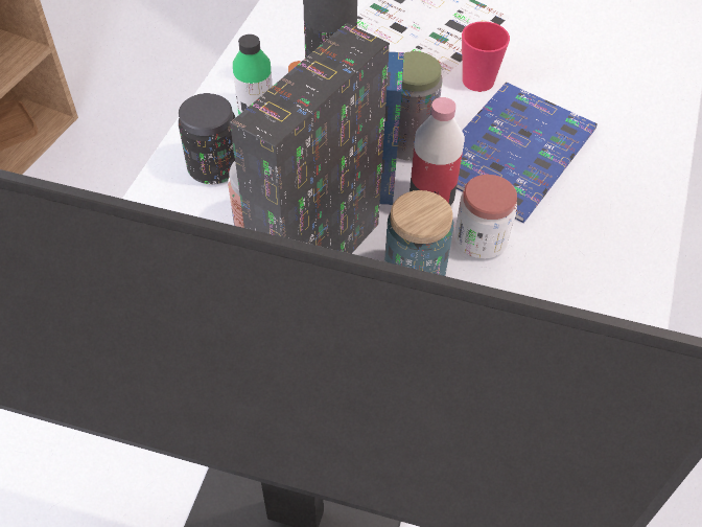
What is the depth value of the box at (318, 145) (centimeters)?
Around 89.8 cm
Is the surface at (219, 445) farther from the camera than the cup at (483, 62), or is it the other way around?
The cup at (483, 62)
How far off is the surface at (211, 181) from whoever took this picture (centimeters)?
Around 119.6 cm
